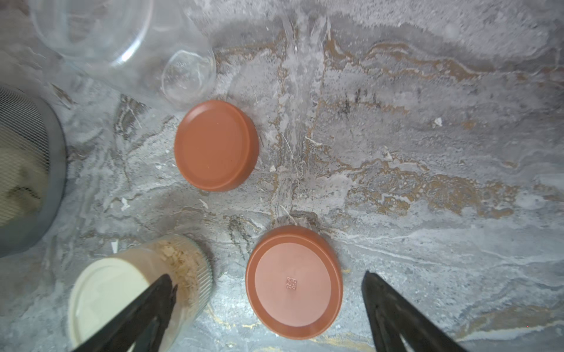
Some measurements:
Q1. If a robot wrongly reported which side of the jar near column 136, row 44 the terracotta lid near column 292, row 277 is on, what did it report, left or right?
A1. left

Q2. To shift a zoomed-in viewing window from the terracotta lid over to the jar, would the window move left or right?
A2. left

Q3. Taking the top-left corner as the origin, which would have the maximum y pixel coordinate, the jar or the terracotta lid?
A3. the terracotta lid

